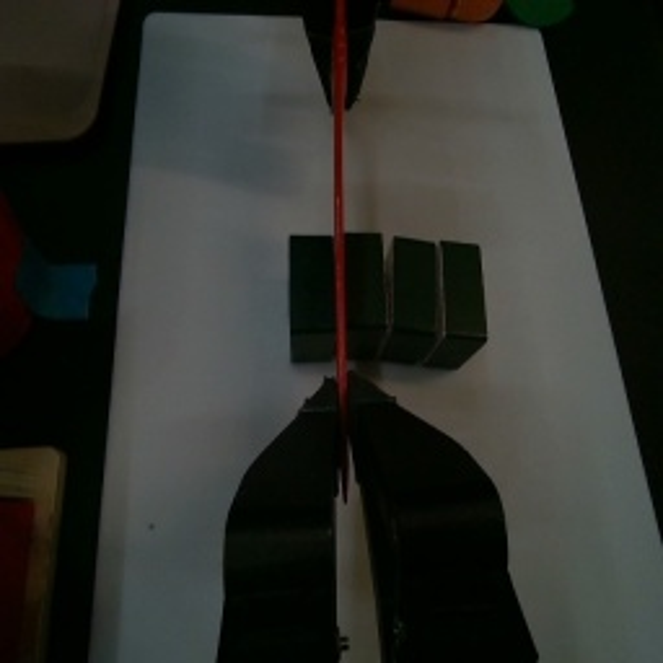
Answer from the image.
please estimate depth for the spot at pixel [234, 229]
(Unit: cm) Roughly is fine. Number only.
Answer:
21
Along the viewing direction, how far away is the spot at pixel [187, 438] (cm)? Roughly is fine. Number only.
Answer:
18
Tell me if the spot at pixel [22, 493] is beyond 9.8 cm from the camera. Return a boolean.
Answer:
true
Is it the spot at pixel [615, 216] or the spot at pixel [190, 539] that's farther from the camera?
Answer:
spot at pixel [615, 216]
